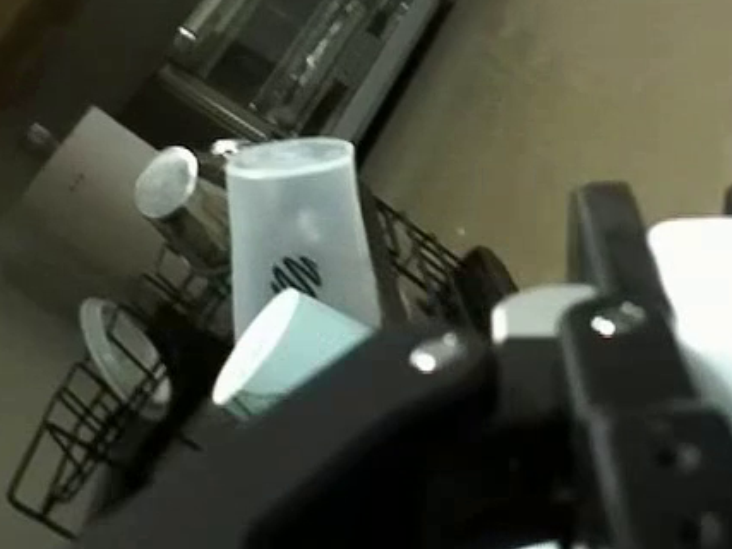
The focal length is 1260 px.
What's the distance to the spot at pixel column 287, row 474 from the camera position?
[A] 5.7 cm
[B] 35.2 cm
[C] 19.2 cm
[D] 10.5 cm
[D] 10.5 cm
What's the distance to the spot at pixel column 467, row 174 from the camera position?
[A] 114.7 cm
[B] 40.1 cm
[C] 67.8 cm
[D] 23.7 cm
[A] 114.7 cm
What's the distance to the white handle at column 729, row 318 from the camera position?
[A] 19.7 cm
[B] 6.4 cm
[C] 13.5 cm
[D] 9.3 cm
[C] 13.5 cm
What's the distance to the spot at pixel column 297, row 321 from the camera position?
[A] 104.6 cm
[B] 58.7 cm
[B] 58.7 cm
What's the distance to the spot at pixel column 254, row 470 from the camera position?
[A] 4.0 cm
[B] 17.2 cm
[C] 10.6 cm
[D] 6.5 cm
[C] 10.6 cm
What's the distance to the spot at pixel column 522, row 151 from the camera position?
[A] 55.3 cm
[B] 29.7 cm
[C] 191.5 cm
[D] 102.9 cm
[D] 102.9 cm
